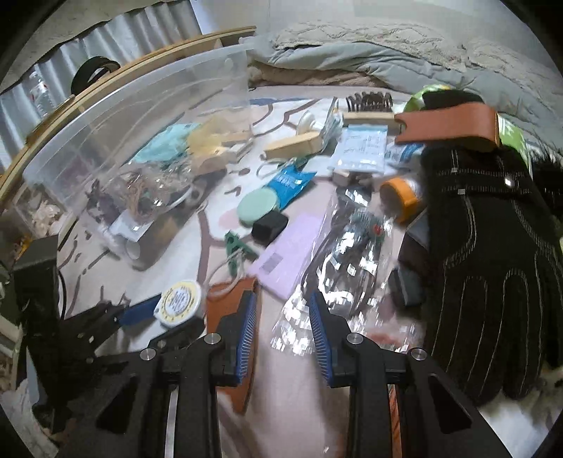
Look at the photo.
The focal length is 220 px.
How far is the surface at x=285, y=176 from where the picture was taken? Round it.
About 26 centimeters.
How far is the surface at x=266, y=428 from where the picture was taken? Round it.
About 11 centimeters.
How far is the surface at x=422, y=94 from where the picture was taken? Round it.
About 15 centimeters.
How far is the surface at x=462, y=248 from where the picture was taken? Round it.
About 10 centimeters.
How far is the surface at x=390, y=277 from where the picture was taken? Round it.
About 15 centimeters.
